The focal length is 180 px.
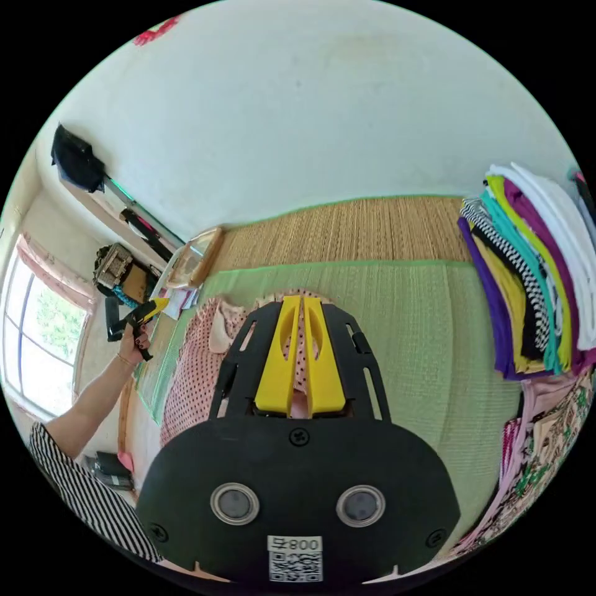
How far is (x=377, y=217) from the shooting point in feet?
1.646

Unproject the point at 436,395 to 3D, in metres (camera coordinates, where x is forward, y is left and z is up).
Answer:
(0.254, -0.270, -0.179)

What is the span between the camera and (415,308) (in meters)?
0.346

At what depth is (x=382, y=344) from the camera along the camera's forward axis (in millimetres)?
352

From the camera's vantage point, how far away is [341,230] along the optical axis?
1.784 ft

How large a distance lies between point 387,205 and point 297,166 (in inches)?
13.85

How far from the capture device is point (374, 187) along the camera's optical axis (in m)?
0.513

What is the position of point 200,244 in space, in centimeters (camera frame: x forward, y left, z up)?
(93.9, 61.3, 36.8)

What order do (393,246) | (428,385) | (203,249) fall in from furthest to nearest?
(203,249), (393,246), (428,385)

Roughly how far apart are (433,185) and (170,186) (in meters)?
1.246

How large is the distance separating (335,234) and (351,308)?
0.900ft

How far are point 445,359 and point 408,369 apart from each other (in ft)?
0.276

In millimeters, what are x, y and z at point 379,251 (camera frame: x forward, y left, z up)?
(450, -222, 149)

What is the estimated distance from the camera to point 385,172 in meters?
0.450

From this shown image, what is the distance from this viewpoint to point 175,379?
59.3cm

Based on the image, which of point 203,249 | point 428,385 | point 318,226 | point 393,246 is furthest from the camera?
point 203,249

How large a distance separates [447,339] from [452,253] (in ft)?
0.766

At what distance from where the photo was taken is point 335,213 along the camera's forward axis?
59.3 cm

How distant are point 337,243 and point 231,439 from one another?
55.7 cm

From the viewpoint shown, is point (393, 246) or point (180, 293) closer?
point (393, 246)

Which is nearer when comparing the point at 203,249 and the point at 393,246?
the point at 393,246

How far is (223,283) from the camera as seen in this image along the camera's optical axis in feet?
2.357

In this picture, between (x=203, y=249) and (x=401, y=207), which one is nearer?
(x=401, y=207)
